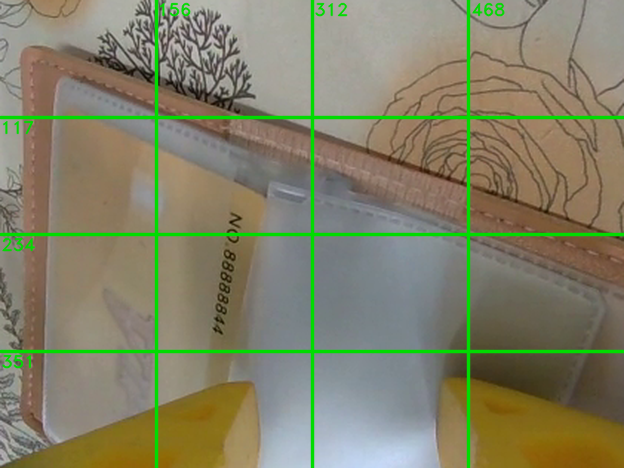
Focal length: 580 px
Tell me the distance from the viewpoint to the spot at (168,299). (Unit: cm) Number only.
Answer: 12
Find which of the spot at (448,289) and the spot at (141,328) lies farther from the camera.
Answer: spot at (141,328)
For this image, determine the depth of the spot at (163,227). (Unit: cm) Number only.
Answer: 12
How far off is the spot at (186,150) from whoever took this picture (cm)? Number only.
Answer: 11
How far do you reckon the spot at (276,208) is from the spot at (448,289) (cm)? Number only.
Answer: 3
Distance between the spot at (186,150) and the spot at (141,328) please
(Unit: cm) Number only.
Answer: 4
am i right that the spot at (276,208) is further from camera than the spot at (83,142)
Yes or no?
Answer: No.
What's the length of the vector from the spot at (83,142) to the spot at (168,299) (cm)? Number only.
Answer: 4
